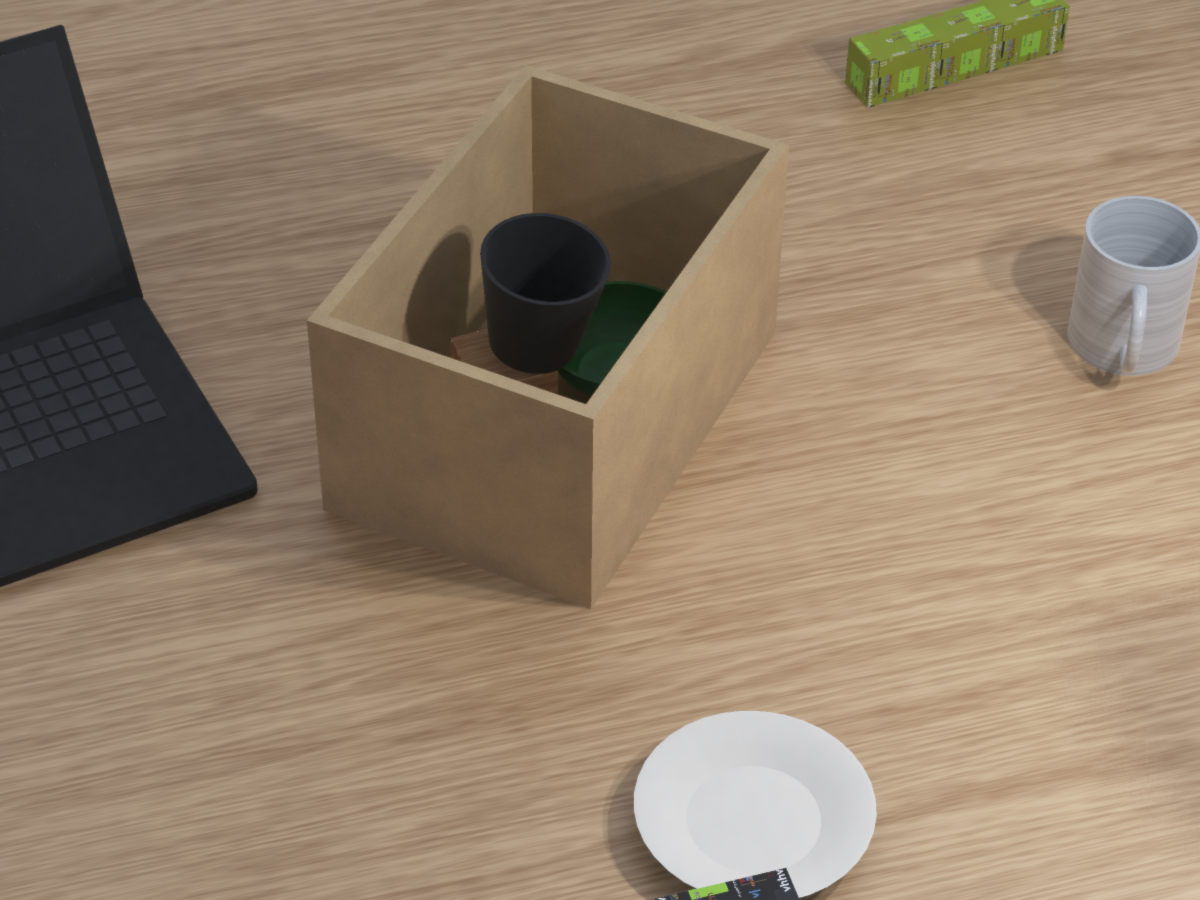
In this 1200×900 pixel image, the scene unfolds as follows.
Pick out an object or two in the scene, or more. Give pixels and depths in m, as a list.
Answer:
- box [952,47]: 2.151 m
- mug [1133,299]: 1.867 m

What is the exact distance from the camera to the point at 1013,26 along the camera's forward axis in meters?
2.167

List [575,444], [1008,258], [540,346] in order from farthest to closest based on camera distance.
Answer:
1. [1008,258]
2. [540,346]
3. [575,444]

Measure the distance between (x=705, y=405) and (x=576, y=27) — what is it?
492mm

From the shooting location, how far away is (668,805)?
164.2 centimetres

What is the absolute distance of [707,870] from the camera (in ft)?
5.273

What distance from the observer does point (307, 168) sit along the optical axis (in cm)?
209.3

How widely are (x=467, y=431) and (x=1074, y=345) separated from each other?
1.603 ft

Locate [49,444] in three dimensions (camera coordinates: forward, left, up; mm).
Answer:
(1855, 374, 4)

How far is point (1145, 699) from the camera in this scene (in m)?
1.719

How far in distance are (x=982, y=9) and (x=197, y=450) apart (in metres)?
0.748

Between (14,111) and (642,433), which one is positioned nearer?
(642,433)

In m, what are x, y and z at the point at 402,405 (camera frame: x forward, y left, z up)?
(1.723, 0.125, 0.028)

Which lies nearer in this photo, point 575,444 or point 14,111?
point 575,444

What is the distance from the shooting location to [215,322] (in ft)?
6.447

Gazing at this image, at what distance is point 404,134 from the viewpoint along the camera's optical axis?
2124mm

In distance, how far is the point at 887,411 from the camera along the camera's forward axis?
6.252 feet

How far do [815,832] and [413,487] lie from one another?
13.79 inches
